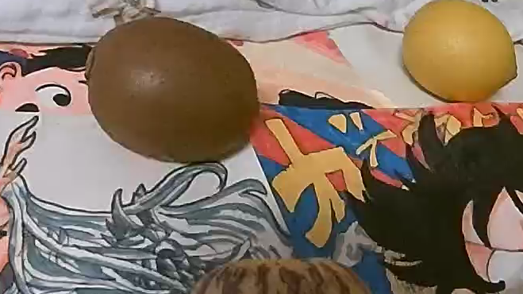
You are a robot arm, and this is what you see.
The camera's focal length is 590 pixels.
1. Moving straight at a fixed speed, which of the brown oval kiwi or the yellow lemon would take the camera fewer seconds to touch?
The brown oval kiwi.
2. Would pushing the yellow lemon to the right, as seen from the camera, move it toward the brown oval kiwi?
No.
3. If this photo were printed mirror-reversed across a two-page spread, which page would the brown oval kiwi be on, left or right?
Right.
4. A time-of-flight sensor at the camera times light round trips. Which gives the shorter round trip: the yellow lemon or the brown oval kiwi?
The brown oval kiwi.
